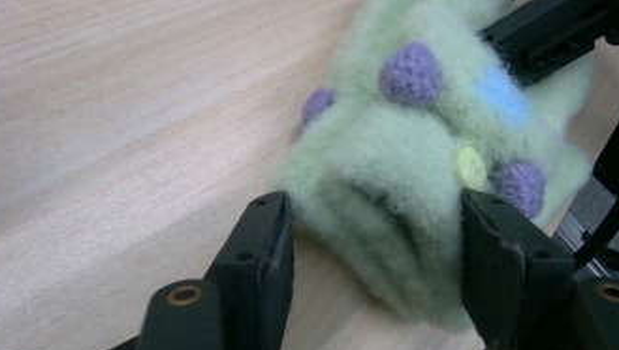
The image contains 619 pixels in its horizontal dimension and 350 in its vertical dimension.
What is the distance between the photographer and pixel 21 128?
101mm

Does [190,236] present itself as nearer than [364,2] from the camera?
Yes

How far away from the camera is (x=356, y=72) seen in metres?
0.109

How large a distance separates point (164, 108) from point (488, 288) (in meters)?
0.094

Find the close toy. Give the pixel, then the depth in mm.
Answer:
(416,157), 84 mm

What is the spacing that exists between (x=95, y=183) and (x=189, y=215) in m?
0.023

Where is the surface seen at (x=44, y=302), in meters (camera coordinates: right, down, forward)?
(-0.055, 0.026, 0.088)

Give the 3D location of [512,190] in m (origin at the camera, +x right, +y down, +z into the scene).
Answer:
(0.047, 0.004, 0.090)

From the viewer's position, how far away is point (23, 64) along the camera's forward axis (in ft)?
0.355

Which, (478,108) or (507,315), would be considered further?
(478,108)

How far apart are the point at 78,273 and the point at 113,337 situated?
1.6 cm

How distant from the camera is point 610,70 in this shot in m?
0.224

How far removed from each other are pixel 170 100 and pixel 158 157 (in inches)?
0.71

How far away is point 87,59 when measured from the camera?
0.377 feet

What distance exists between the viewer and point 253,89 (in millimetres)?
130

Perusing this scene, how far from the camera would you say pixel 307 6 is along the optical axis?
155 mm

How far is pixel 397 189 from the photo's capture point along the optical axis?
0.082m

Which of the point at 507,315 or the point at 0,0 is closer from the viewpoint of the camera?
the point at 507,315
